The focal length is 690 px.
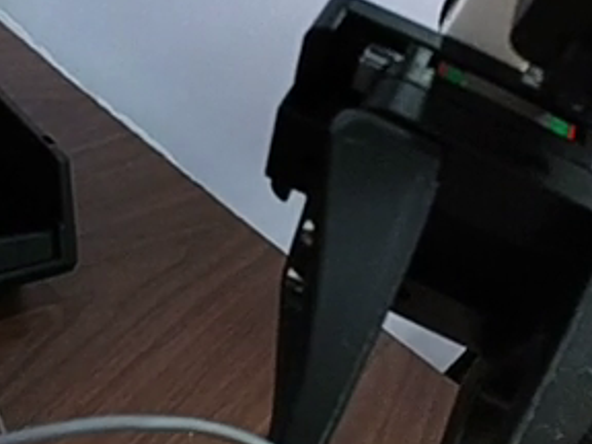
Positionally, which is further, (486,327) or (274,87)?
(274,87)

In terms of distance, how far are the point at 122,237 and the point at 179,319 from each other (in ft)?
0.270

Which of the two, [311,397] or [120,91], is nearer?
[311,397]

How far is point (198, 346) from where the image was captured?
44.9 centimetres

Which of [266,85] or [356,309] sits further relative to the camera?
[266,85]

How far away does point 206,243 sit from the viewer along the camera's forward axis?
1.850 ft

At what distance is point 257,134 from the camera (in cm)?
66.7

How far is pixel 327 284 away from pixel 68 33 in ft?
2.237

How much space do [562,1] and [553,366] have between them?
0.060 metres

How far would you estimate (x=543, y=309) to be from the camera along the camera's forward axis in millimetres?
132

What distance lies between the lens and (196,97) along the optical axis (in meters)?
0.678

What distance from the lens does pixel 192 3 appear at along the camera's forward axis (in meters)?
0.656

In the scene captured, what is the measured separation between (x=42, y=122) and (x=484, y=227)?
50.6cm

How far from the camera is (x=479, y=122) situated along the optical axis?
124 mm

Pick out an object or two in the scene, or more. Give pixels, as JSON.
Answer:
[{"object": "pale grey cable", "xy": [97, 424]}]

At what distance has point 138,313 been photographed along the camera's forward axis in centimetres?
44.0

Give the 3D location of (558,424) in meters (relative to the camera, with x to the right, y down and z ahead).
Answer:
(0.045, 0.035, 0.110)

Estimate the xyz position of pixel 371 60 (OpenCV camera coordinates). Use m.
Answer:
(0.015, -0.032, 0.133)
